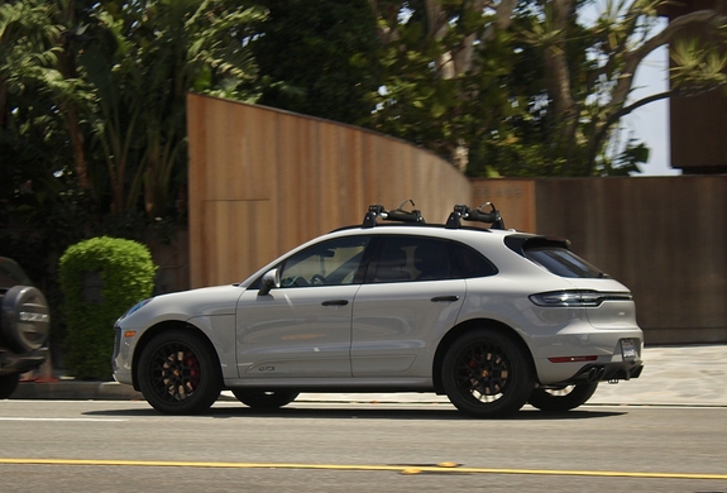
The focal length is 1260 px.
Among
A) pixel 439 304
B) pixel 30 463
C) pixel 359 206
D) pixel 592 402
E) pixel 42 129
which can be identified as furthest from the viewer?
pixel 42 129

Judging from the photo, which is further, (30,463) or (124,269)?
(124,269)

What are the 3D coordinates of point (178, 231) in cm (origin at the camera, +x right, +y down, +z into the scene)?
(-257, -20, 1758)

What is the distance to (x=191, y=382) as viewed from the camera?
37.0 feet

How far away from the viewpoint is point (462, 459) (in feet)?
25.7

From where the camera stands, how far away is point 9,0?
1891 cm

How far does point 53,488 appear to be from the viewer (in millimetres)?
6972

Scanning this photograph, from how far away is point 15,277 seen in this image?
14450 millimetres

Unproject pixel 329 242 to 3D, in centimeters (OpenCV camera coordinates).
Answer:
(-30, -4, 1120)

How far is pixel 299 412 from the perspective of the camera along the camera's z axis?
1171cm

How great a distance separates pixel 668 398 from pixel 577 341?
136 inches

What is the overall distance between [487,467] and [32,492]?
2.62m

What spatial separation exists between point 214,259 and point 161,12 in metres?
4.18

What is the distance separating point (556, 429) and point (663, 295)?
8577 millimetres

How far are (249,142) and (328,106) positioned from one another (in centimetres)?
441

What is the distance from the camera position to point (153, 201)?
18172 mm

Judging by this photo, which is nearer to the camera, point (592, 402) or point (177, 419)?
point (177, 419)

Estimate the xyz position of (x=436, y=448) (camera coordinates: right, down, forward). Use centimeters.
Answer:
(49, 135, 843)

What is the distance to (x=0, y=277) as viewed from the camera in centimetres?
1410

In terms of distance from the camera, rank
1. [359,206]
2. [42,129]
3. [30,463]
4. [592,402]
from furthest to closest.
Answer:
[42,129]
[359,206]
[592,402]
[30,463]

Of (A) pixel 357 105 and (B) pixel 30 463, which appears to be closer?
(B) pixel 30 463

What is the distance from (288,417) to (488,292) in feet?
6.92

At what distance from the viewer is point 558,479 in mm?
7067
